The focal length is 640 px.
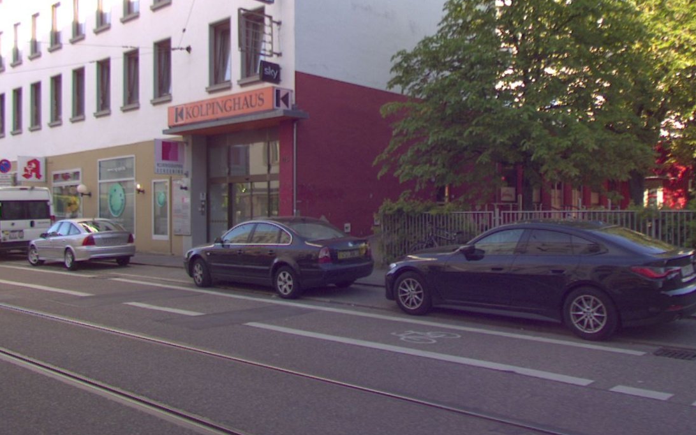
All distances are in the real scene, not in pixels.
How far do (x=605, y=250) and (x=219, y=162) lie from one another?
1576 cm

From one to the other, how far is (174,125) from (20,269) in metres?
6.55

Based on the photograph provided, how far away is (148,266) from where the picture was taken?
18.8m

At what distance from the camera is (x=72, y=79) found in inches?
1051

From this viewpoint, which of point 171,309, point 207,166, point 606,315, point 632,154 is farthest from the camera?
point 207,166

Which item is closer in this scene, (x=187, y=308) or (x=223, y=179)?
(x=187, y=308)

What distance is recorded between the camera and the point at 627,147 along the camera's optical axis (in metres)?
16.8

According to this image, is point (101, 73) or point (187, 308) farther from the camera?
point (101, 73)

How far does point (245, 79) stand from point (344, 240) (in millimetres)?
8956

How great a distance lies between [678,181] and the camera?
3385cm

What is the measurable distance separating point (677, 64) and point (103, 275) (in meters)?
18.7

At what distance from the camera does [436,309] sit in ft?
31.5

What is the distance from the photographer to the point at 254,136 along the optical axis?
63.5 feet

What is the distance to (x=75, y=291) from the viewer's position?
13.4 meters

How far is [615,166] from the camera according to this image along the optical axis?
1617 cm

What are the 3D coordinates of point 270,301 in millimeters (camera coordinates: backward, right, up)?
(-11815, -1429, -1506)

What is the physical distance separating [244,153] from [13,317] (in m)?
13.0

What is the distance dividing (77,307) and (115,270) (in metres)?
8.29

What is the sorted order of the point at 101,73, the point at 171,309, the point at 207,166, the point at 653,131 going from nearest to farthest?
the point at 171,309 → the point at 207,166 → the point at 653,131 → the point at 101,73

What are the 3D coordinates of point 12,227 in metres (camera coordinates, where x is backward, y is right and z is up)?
(-21.92, -11.35, -0.32)

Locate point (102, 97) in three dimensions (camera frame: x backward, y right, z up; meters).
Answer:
(-25.40, -9.71, 4.62)

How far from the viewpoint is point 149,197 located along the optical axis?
22.5 metres

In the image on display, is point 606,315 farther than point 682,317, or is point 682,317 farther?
point 606,315
